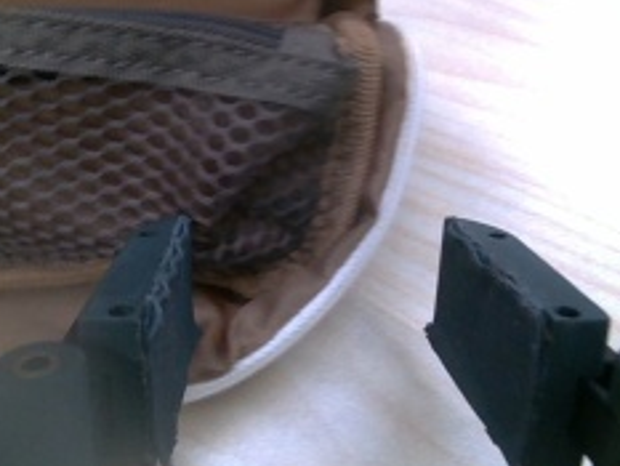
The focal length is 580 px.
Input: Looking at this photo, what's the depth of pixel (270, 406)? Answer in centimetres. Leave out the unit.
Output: 12.1
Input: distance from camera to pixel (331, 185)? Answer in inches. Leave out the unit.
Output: 4.2
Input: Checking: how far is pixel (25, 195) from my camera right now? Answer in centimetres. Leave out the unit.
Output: 11.2
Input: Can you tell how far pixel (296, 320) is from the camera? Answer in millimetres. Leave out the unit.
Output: 109
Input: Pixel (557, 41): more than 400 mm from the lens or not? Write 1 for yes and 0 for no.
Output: 0
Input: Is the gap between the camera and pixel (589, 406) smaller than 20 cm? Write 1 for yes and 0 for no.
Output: 1
